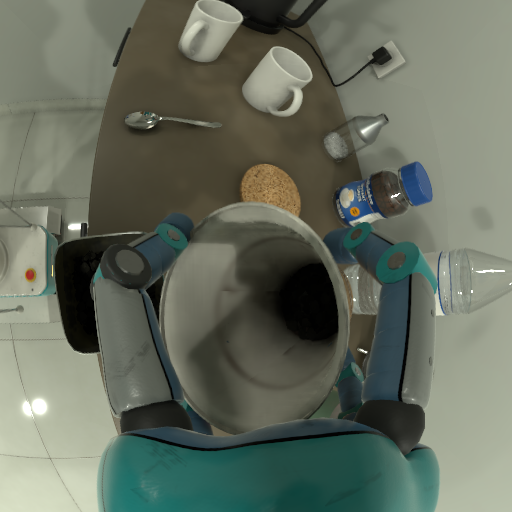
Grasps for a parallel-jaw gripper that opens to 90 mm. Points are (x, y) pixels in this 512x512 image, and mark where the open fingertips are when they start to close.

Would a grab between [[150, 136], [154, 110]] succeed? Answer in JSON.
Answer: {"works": true}

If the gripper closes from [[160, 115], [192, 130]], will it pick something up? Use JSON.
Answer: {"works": false, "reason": "slips"}

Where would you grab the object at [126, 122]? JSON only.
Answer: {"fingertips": [[167, 114], [167, 131]]}

